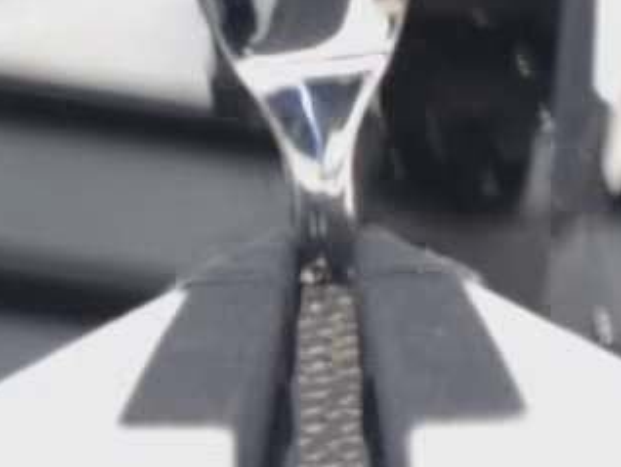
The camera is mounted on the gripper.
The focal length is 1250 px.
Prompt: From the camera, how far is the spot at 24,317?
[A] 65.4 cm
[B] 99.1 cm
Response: [A]

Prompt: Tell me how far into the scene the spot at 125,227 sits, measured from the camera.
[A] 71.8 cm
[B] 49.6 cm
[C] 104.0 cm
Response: [A]

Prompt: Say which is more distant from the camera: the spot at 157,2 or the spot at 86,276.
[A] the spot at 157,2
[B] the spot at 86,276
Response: [A]

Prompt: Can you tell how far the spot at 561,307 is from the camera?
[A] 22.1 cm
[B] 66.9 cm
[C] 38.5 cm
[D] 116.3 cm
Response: [B]

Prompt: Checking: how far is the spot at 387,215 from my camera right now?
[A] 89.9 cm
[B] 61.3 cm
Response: [B]

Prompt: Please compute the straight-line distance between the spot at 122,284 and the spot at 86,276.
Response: 1.9 cm.

